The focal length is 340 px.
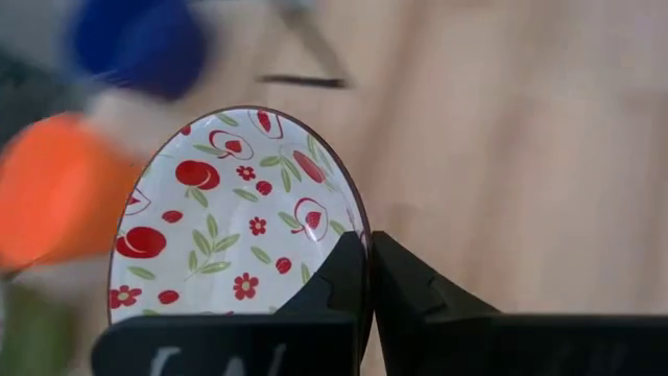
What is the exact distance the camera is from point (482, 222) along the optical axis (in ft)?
1.084

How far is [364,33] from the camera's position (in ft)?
1.383

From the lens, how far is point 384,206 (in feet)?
1.209

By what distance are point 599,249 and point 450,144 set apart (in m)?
0.161

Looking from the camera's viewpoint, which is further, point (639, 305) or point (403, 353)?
point (639, 305)

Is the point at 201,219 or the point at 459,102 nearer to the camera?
the point at 201,219

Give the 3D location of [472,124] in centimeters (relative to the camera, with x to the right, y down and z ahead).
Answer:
(14.1, -7.0, 35.1)

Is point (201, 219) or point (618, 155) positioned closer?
point (201, 219)

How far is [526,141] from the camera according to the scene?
1.081ft

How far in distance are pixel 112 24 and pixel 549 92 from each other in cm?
43.6

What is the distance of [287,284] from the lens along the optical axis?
14.7cm

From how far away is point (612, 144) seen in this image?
0.995 feet

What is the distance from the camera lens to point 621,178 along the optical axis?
0.296 meters

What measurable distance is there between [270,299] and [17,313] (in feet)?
0.783

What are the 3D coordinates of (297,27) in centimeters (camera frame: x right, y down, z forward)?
(-5.3, -22.7, 46.4)

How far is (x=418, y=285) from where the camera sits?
0.228 ft

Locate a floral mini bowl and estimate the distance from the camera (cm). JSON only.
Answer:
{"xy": [235, 214], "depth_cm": 15.8}

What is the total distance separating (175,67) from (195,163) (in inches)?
8.75
